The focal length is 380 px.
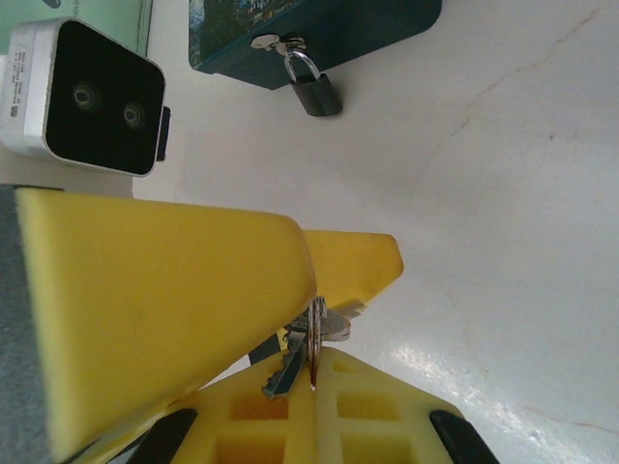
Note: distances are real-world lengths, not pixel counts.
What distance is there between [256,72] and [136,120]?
173 mm

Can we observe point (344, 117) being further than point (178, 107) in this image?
No

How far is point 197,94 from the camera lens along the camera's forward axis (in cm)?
44.2

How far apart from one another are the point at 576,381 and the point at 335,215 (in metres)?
0.169

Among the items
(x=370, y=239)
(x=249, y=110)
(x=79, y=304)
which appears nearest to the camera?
(x=79, y=304)

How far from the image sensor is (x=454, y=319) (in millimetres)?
211

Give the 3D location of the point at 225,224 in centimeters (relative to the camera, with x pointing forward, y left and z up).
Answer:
(5.7, 1.2, 0.1)

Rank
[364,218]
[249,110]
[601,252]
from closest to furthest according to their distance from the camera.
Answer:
[601,252], [364,218], [249,110]

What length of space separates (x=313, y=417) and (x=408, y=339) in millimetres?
184

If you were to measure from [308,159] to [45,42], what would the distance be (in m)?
0.203

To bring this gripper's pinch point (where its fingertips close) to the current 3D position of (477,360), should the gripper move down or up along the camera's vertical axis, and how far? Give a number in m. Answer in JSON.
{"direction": "down", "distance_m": 0.035}

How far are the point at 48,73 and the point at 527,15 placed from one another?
0.208 meters

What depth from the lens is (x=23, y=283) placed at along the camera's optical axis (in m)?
0.046

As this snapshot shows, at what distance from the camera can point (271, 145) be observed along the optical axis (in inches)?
13.27

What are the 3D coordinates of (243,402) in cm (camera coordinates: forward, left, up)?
(7.2, 1.2, -3.3)

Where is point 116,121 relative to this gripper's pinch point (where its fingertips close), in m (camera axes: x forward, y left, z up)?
(0.041, 0.069, 0.073)

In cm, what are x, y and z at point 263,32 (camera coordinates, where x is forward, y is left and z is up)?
(22.7, 2.6, 12.0)

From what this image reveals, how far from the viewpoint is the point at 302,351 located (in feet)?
0.278

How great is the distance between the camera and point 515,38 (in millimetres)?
189

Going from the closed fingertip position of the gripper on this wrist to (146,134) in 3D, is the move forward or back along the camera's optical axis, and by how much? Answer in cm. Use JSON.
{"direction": "forward", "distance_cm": 5.2}

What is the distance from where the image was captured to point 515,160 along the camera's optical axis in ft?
0.618

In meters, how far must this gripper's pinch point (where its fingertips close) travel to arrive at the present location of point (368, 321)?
0.169

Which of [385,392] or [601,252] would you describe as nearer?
[385,392]

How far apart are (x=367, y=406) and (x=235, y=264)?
0.040 meters

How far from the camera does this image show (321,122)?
290mm

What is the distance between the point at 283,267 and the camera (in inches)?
2.38

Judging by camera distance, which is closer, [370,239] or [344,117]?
[370,239]
